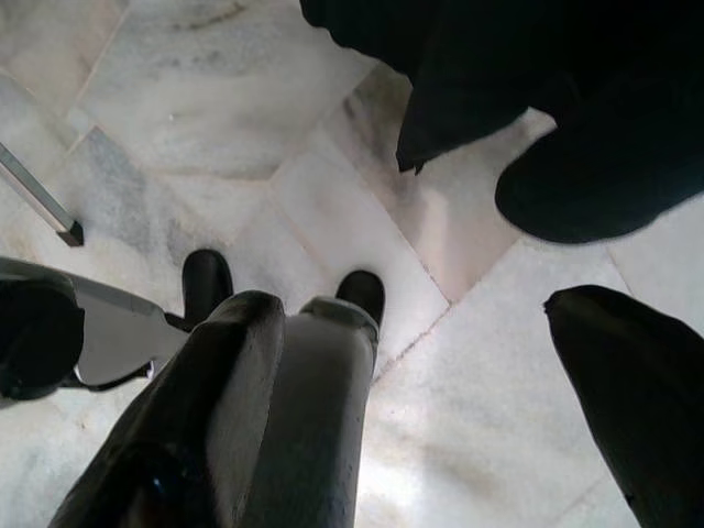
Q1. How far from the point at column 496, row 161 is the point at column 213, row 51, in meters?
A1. 0.429 meters

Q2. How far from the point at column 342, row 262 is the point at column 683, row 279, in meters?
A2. 0.470 meters

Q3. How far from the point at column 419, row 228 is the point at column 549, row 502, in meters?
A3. 0.430 meters

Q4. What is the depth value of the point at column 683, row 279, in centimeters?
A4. 60.5 centimeters

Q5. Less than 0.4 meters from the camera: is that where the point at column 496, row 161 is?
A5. no

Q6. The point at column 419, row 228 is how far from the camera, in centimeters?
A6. 62.0 centimeters

